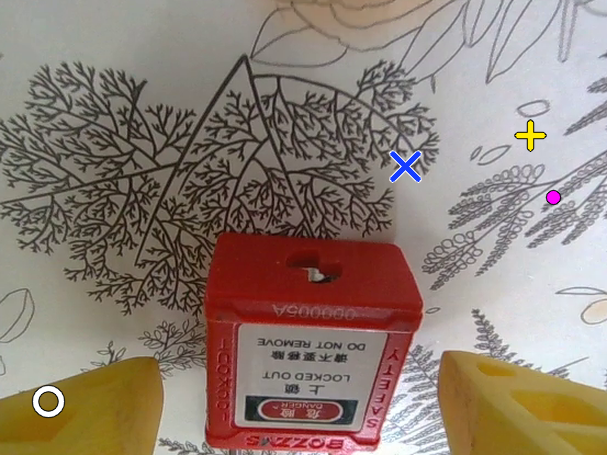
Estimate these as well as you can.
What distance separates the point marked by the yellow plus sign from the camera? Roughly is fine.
8 cm
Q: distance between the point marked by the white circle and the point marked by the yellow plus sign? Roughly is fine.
10 cm
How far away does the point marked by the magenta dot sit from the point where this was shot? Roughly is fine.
9 cm
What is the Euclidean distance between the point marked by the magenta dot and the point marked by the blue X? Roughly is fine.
3 cm
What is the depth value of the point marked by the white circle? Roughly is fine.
7 cm
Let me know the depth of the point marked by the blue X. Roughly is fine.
8 cm
